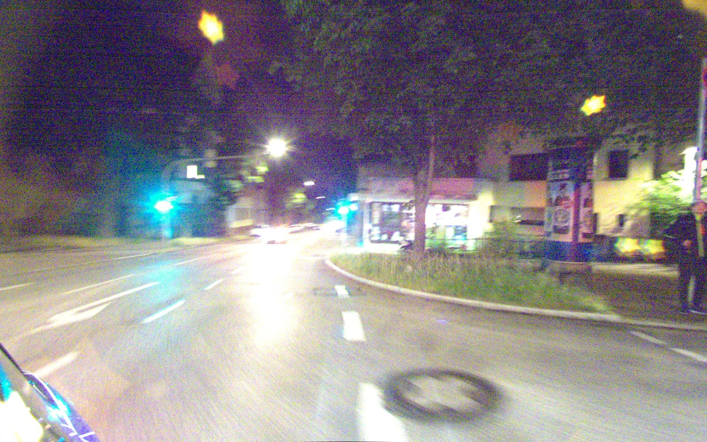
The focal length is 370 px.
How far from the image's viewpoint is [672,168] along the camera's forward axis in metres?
16.0

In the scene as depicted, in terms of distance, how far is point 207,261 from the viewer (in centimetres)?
1605

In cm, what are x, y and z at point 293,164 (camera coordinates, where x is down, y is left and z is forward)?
(-923, 940, 6372)

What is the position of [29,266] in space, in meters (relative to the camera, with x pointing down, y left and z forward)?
(1.56, 10.97, 12.65)

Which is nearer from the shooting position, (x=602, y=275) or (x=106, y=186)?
(x=602, y=275)

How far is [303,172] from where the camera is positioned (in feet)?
209

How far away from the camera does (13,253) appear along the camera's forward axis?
15.5 meters

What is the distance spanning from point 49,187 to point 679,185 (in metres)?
40.5

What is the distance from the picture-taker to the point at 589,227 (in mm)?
11370

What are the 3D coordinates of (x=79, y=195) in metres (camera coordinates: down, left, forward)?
(-1.95, 22.20, 30.37)

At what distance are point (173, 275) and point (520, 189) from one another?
52.1 ft

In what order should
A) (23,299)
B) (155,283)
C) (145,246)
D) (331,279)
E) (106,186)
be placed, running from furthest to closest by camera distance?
(106,186)
(145,246)
(331,279)
(155,283)
(23,299)

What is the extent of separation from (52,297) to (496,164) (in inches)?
724

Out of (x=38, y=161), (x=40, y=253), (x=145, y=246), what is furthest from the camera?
(x=38, y=161)

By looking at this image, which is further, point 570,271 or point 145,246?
point 145,246

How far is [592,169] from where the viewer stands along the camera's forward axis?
1136 centimetres

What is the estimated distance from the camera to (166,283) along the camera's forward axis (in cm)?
959

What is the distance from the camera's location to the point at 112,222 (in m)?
24.9

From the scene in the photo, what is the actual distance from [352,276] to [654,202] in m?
12.0

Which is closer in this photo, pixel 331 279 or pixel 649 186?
pixel 331 279

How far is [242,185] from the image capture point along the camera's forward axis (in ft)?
107

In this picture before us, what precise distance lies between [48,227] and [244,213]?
2196 centimetres

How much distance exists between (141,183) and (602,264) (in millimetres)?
31660
